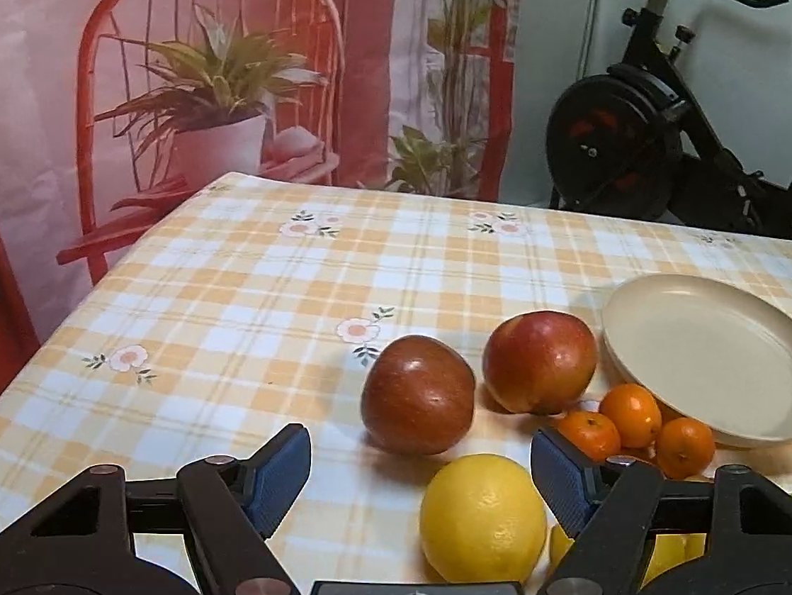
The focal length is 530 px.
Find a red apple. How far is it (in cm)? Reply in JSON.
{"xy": [418, 393], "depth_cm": 25.1}
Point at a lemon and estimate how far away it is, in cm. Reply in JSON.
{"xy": [481, 517], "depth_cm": 19.6}
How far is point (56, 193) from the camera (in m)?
0.492
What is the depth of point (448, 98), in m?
0.957
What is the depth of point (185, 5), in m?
0.510
